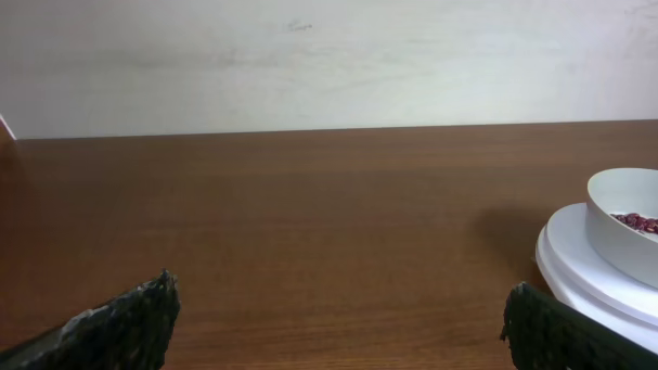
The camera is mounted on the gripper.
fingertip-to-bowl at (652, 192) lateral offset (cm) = 27.5 to the right
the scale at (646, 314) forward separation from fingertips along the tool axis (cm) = 10.7
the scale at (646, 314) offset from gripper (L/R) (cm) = 21.1 to the right
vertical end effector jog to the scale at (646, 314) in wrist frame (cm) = 12.3 down
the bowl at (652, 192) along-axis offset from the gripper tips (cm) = 20.5
